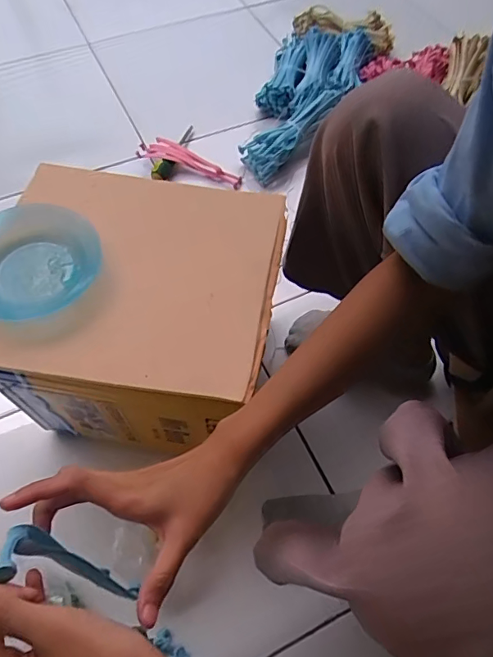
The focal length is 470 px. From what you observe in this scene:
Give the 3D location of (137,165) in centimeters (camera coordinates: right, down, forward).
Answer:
(-19.5, -29.1, 82.8)

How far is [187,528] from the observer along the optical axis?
0.978 ft

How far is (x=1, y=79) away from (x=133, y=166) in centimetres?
51.5

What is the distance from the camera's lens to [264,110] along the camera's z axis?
0.89 meters

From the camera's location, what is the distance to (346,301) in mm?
369

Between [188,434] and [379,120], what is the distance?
34.5 centimetres

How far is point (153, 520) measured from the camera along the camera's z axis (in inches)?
11.89

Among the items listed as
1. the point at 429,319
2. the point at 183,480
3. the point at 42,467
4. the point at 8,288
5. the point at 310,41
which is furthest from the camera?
the point at 310,41

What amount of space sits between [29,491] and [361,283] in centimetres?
27.5

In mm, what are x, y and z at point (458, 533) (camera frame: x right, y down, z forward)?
(94, 91, 207)

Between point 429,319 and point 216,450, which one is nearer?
point 216,450

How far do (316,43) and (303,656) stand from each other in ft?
3.27

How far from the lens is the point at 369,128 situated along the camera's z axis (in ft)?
1.19

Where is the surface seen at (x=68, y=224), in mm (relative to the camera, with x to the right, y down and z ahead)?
(-176, -102, 460)

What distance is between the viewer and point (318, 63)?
2.937 feet

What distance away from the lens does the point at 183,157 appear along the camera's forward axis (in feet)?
2.68

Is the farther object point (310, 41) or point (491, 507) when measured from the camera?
point (310, 41)

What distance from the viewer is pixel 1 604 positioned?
217mm

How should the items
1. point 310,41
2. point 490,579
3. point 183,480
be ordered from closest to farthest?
1. point 490,579
2. point 183,480
3. point 310,41

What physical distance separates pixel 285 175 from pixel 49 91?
29.39 inches

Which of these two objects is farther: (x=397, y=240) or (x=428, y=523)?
(x=397, y=240)

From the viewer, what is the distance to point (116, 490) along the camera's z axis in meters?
0.30
